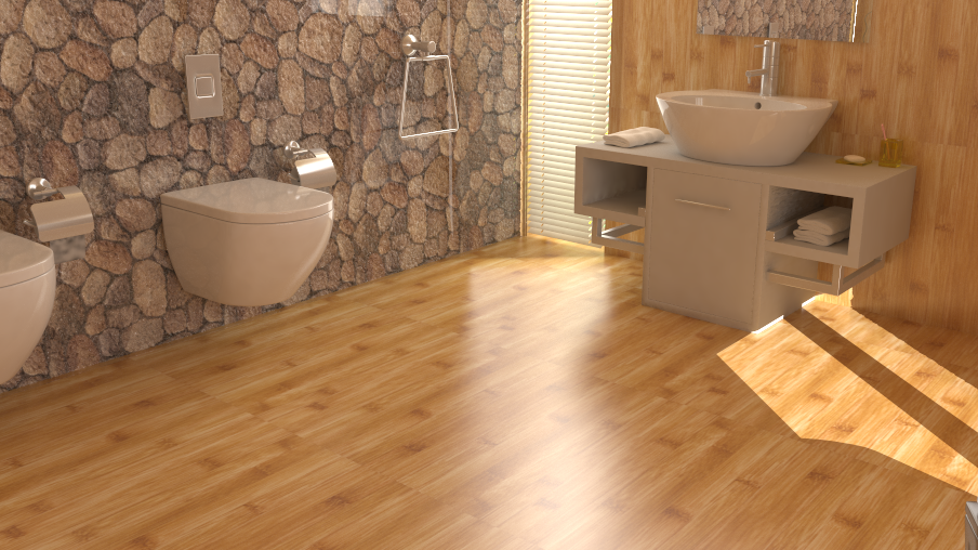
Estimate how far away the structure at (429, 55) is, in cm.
376.6
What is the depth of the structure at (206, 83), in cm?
308.6
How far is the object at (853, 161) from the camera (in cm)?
343.2
